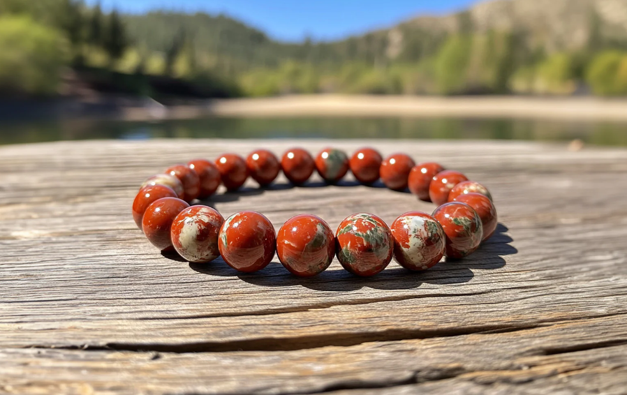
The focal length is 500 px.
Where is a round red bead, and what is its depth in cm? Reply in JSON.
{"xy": [305, 245], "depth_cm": 7.9}
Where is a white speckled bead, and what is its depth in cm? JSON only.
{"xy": [418, 240], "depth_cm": 8.1}
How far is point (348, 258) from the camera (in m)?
0.081
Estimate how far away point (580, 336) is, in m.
0.068
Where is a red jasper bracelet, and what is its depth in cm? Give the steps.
Location: (309, 230)
Edge pixels: (132, 212), (495, 217)
Size in pixels = sqrt((495 - 132)^2 + (217 - 212)^2) = 363 px
True size: about 6.2 cm
Depth = focal length * true size / size in pixels = 500 * 6.2 / 363 = 8.5 cm
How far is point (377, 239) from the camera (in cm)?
8.1
